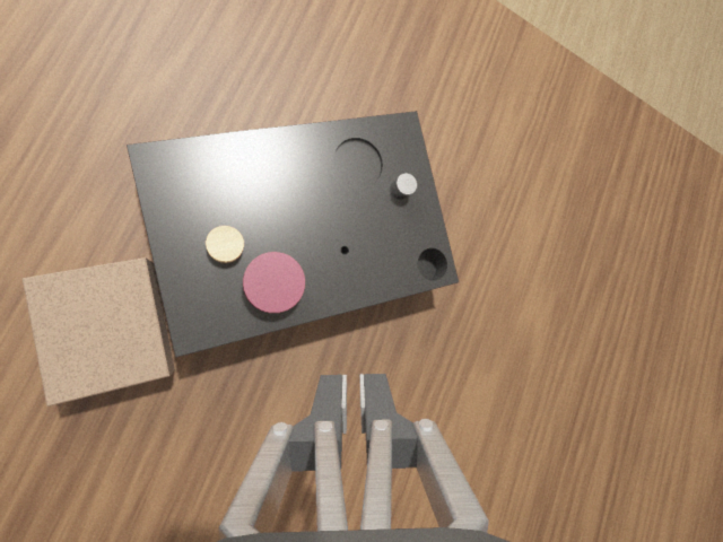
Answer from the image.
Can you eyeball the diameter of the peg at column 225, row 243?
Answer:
2.3 centimetres
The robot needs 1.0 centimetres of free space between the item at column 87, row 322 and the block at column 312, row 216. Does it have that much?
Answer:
Nope
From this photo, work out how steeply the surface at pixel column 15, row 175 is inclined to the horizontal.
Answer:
0 degrees
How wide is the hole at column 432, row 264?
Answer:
2.6 centimetres
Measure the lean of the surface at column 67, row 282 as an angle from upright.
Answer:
90 degrees
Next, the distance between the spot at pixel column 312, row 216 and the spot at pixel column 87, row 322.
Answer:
16.1 centimetres
